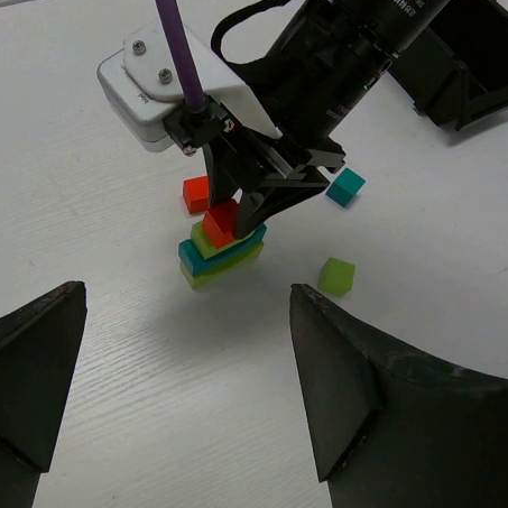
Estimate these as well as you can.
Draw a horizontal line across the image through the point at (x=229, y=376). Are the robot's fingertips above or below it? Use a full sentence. In the image, the robot's fingertips are above the point at (x=229, y=376).
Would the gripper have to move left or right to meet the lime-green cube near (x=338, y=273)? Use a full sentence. Relative to the gripper, the lime-green cube near (x=338, y=273) is on the right.
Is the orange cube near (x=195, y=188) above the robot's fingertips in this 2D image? Yes.
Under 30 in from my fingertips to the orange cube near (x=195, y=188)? yes
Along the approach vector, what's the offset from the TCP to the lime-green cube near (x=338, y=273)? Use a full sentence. The gripper's remaining advance to be level with the lime-green cube near (x=338, y=273) is 15.2 cm.
